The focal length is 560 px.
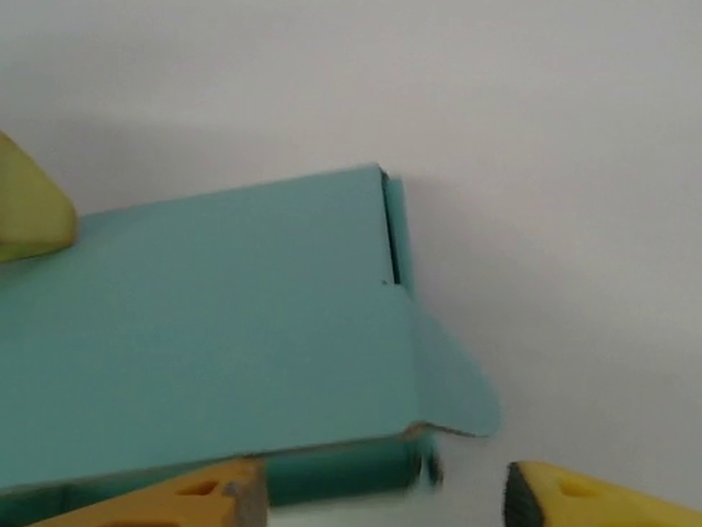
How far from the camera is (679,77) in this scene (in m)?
0.264

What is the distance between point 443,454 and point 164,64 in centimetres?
27.4

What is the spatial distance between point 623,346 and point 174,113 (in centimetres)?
25.2

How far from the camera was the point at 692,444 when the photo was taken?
0.178m

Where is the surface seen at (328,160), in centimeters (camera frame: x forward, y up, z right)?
(27.4, 4.9, -1.0)

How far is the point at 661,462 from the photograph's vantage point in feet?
0.579

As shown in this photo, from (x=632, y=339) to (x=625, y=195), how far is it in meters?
0.068

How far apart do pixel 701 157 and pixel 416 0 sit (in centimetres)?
18.3

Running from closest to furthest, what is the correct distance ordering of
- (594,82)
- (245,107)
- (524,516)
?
1. (524,516)
2. (594,82)
3. (245,107)

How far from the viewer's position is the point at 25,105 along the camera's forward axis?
340 millimetres

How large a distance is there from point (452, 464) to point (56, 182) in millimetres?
244

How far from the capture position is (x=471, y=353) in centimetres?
20.9

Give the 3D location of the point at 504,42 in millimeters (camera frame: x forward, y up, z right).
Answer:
(299, 118, 82)

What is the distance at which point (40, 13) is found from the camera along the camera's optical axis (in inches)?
15.46

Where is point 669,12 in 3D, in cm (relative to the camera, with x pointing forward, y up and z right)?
(29.0, 13.3, 16.9)

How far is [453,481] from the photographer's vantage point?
185 millimetres

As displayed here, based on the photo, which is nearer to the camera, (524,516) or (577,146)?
(524,516)

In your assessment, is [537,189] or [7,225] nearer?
[7,225]

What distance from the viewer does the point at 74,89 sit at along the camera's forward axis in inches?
13.40

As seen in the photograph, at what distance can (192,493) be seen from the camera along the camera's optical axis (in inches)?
3.21

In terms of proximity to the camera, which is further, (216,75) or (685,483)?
(216,75)

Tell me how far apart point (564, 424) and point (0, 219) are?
7.63 inches

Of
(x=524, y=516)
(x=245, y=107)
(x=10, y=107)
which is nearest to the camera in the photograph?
(x=524, y=516)
